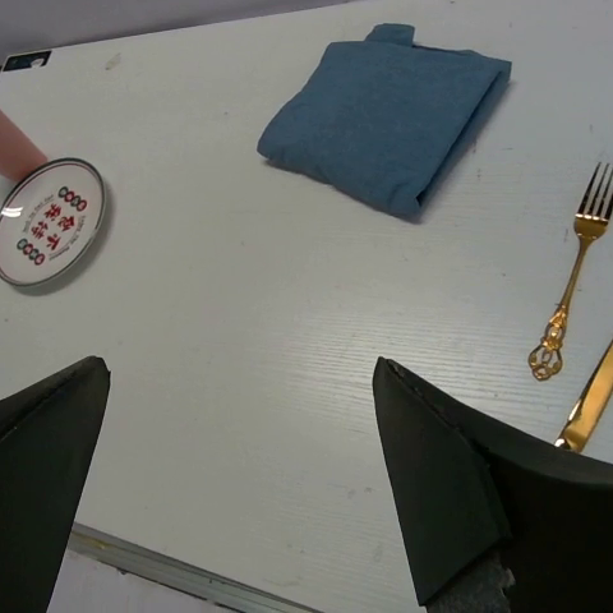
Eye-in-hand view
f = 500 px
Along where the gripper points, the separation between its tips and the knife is 10.6 centimeters.
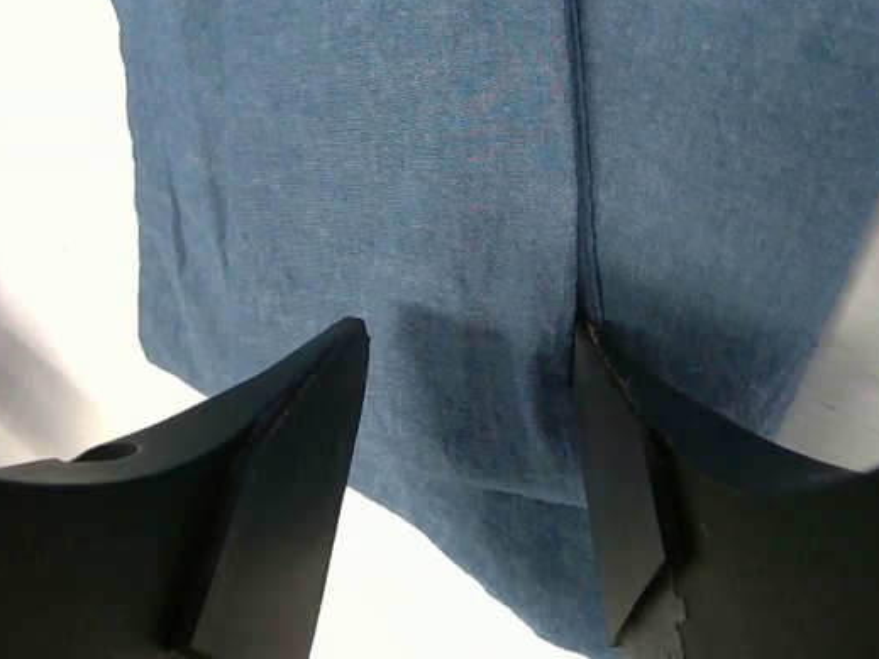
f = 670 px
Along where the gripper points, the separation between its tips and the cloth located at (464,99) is 3.8 centimeters.
